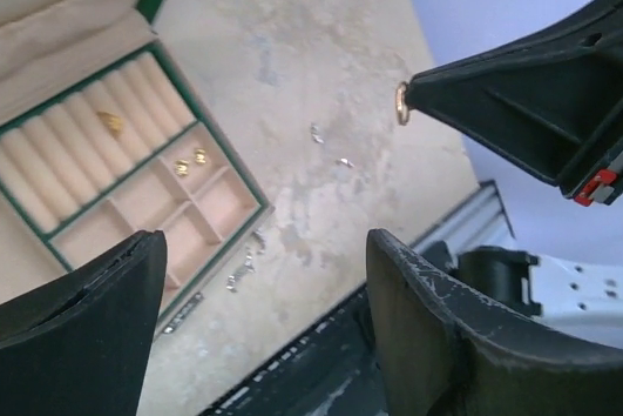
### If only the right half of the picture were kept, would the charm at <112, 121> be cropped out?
yes

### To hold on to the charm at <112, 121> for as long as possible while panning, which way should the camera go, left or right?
left

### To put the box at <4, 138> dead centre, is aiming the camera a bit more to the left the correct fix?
yes

